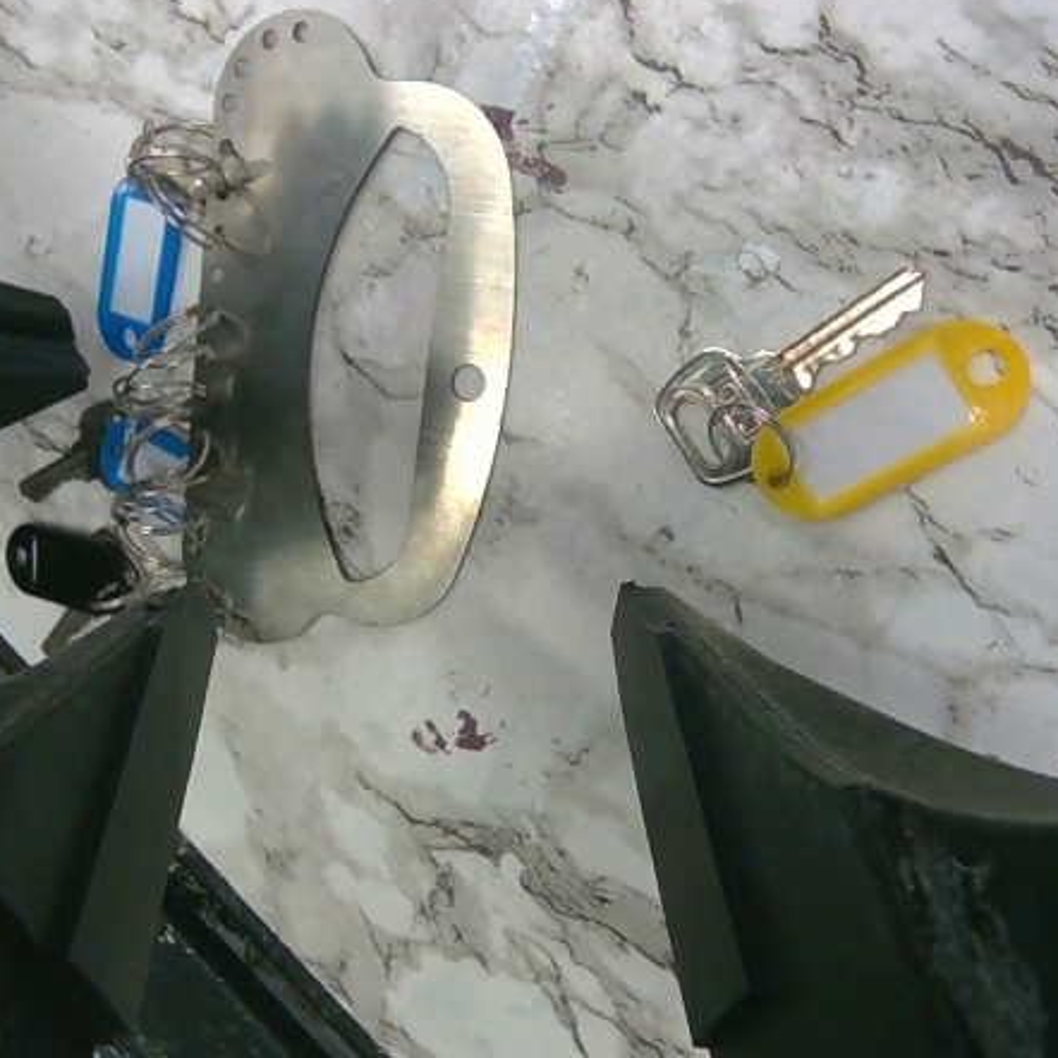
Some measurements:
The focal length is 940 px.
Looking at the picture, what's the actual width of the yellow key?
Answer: 0.9 in
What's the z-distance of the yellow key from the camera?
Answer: 6.4 in
